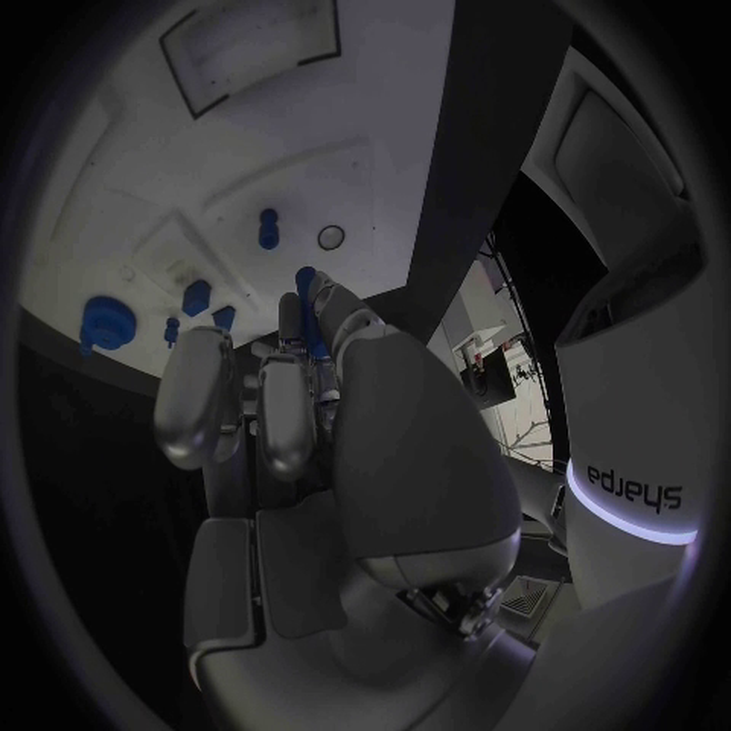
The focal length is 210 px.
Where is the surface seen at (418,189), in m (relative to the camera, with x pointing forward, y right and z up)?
(0.134, 0.045, 0.110)

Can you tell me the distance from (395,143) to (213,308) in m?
0.187

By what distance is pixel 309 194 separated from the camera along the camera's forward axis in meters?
0.112

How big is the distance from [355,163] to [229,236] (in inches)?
3.67

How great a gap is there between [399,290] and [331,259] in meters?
0.114

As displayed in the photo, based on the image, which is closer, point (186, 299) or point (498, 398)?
point (186, 299)

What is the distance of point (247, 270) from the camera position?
5.75 inches

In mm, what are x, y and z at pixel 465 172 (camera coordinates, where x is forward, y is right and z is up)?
(126, 85, 126)

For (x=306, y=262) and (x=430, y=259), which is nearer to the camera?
(x=306, y=262)

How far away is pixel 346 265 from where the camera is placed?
18.2 cm

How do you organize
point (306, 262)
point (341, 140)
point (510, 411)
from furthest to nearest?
point (510, 411), point (306, 262), point (341, 140)

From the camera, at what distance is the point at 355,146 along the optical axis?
9.5 centimetres

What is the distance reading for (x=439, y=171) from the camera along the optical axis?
0.401 ft

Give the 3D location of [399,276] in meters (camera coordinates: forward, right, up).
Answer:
(0.227, 0.045, 0.083)

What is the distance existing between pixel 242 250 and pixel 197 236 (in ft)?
0.116

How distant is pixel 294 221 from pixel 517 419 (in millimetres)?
3590

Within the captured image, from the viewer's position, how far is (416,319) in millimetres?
345

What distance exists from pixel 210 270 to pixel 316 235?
0.285 feet

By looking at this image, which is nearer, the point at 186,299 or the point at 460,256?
the point at 186,299

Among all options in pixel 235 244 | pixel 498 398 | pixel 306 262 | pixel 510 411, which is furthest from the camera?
pixel 510 411

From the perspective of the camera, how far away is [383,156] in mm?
105

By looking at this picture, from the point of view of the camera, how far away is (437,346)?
4.557ft

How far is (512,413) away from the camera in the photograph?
264.2 cm
